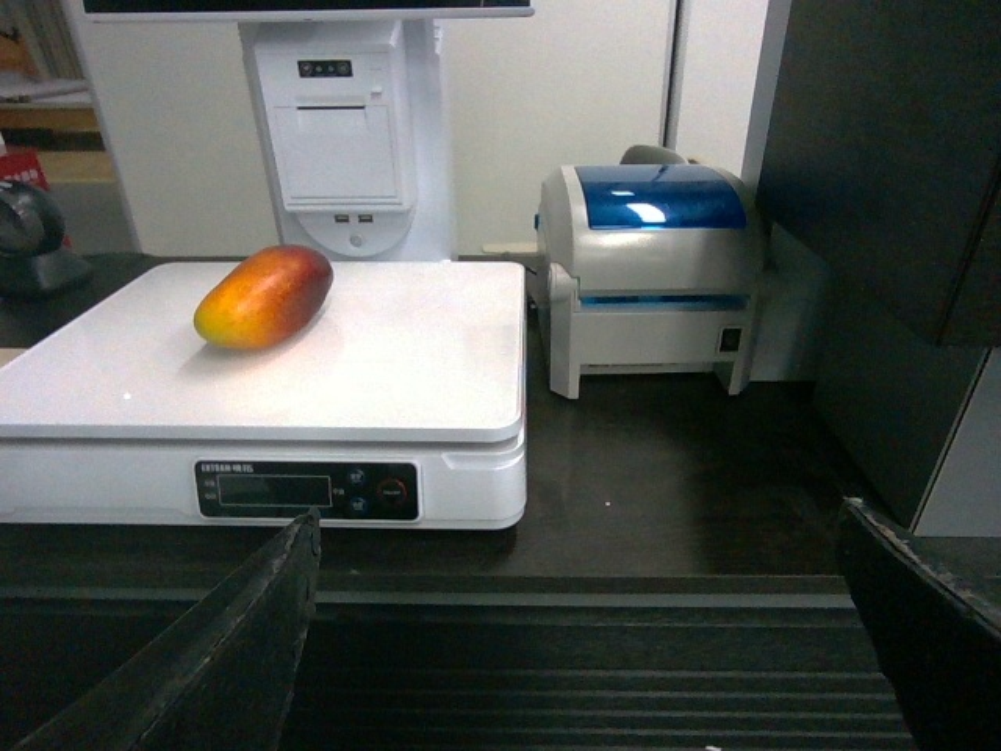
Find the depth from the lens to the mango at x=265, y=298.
41.7 centimetres
